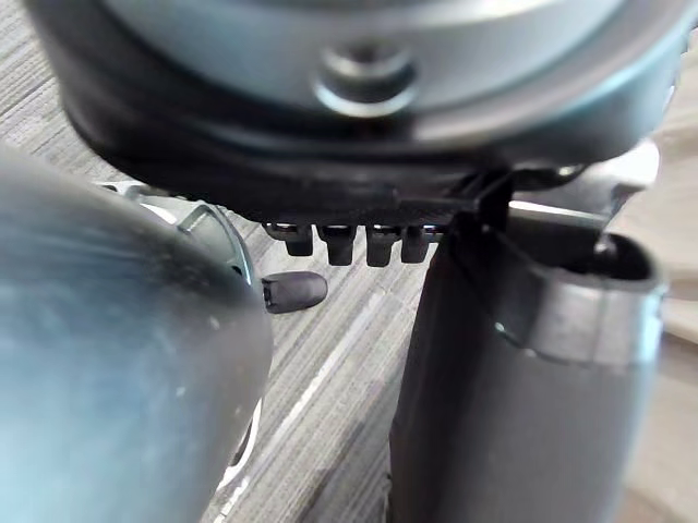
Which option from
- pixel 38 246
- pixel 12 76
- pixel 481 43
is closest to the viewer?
pixel 481 43

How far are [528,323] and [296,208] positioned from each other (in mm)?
50

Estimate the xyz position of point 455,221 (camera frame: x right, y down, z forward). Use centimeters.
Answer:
(2.0, -1.3, 7.0)

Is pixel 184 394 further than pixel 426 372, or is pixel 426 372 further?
pixel 184 394

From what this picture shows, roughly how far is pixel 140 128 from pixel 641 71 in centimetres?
7.1

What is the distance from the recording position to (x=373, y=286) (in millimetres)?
624

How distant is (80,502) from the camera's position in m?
0.064

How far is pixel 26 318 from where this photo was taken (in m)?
0.064

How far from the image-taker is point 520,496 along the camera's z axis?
49mm

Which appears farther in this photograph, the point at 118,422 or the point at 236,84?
the point at 118,422

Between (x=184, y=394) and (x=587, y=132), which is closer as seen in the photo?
(x=587, y=132)

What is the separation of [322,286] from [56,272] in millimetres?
520

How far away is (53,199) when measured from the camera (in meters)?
0.088

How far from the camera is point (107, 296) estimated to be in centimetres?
8.4

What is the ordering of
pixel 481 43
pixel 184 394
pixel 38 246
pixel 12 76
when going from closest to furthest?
pixel 481 43
pixel 38 246
pixel 184 394
pixel 12 76

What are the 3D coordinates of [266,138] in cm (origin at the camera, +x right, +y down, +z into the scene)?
(-1.4, -2.1, 4.9)

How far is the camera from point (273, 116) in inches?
1.83

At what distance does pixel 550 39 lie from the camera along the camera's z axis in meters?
0.041

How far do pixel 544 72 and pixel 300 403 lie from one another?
2.002 ft

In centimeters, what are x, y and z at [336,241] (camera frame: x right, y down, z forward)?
(-1.2, -1.7, 14.1)

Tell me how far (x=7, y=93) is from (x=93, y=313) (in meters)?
0.751

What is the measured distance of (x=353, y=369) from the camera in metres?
0.612
